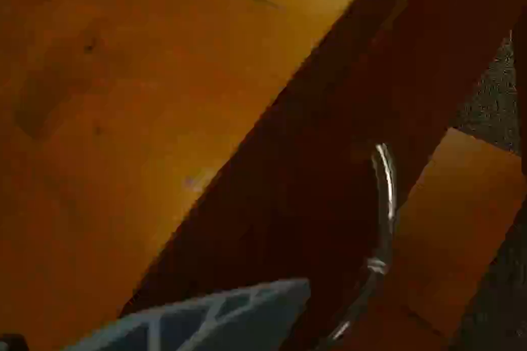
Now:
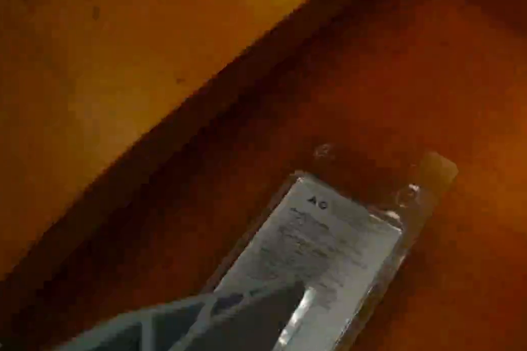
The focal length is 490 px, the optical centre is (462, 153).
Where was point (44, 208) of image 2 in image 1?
hidden
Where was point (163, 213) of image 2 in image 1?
hidden
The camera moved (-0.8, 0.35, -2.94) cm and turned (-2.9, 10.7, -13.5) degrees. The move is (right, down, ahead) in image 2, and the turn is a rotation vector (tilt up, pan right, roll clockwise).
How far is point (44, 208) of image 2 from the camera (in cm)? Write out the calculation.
Match in image 1: hidden, so can't triangulate
Depth by eye ≈ 11.4 cm
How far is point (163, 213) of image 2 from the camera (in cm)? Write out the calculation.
Match in image 1: hidden, so can't triangulate
Depth by eye ≈ 21.5 cm
